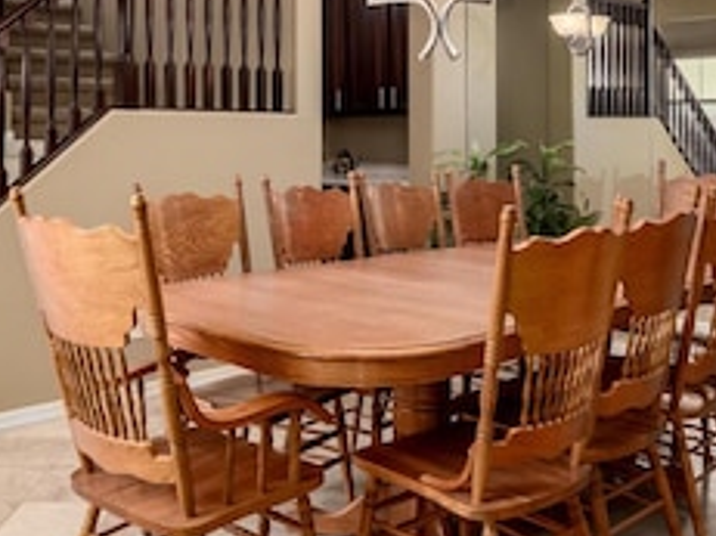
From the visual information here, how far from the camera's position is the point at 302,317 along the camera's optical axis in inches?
95.3

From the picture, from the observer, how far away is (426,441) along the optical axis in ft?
8.15

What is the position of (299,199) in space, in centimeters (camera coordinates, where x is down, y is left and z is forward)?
(-27, 23, 358)

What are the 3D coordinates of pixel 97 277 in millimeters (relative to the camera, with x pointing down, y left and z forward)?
(13, 530, 1900)

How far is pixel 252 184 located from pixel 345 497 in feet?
6.77

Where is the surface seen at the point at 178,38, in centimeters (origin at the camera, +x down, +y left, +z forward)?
(-141, 111, 557)

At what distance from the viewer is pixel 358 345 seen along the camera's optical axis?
2135 millimetres

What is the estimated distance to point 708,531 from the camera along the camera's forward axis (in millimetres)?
3198

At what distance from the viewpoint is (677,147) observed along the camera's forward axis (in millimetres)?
5569

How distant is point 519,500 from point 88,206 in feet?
9.07

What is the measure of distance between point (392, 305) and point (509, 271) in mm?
694

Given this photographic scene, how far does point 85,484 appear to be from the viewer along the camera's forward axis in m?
2.22

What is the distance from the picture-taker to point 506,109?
613 centimetres

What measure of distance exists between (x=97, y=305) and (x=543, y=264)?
3.01 ft

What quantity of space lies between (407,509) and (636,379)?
975mm

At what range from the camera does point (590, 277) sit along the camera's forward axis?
6.84 ft

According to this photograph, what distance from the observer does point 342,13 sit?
7.22 metres

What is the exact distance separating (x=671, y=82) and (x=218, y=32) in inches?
105
